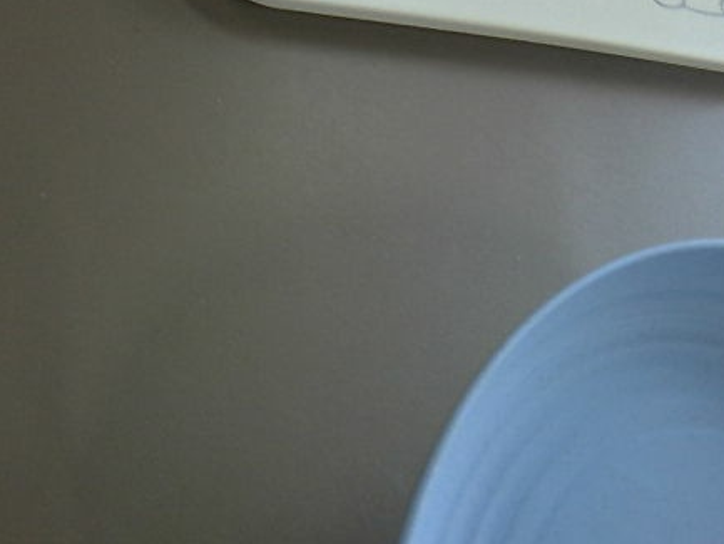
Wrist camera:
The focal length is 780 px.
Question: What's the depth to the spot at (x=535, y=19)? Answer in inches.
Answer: 13.5

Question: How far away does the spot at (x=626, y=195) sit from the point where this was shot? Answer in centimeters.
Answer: 33.3

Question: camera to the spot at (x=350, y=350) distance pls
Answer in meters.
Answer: 0.264

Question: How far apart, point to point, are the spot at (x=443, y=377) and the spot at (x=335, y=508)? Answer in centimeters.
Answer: 6.1

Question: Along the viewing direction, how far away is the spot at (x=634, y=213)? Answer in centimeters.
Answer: 33.2

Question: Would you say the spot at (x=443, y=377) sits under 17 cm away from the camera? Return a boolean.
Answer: false

